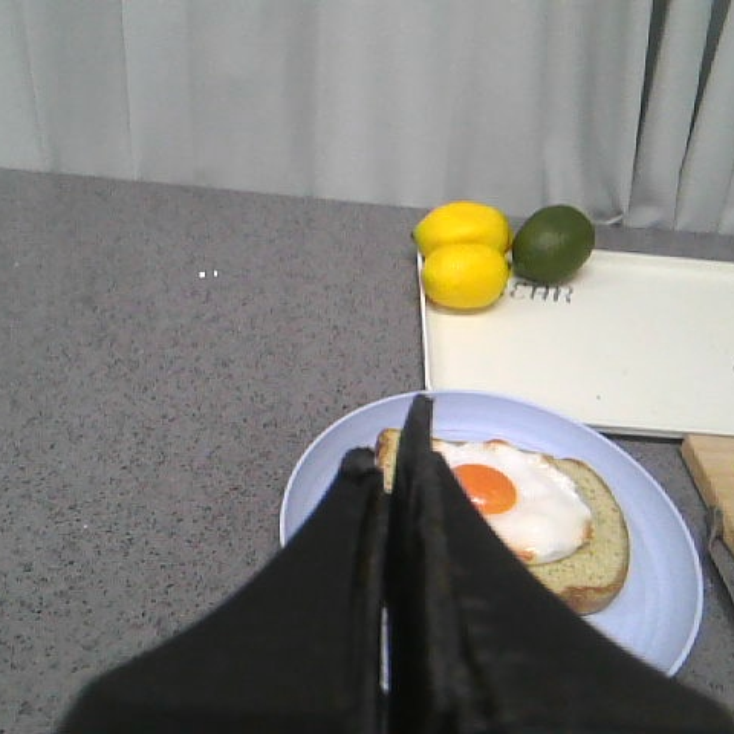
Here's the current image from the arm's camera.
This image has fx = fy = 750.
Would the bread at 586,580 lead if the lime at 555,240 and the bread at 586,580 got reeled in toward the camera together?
Yes.
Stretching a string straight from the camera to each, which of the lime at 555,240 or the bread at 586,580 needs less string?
The bread.
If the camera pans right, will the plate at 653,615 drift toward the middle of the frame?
Yes.
